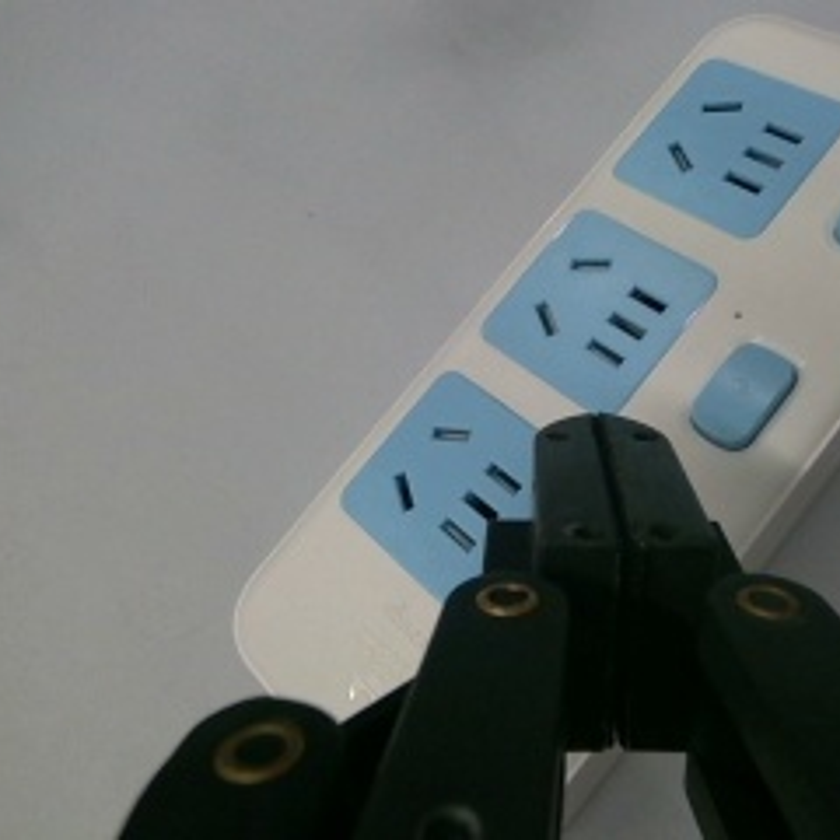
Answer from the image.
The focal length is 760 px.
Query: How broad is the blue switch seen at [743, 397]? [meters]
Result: 0.012 meters
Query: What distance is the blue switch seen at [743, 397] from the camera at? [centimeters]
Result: 12.6 centimeters
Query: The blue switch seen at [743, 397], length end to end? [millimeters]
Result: 18 millimeters
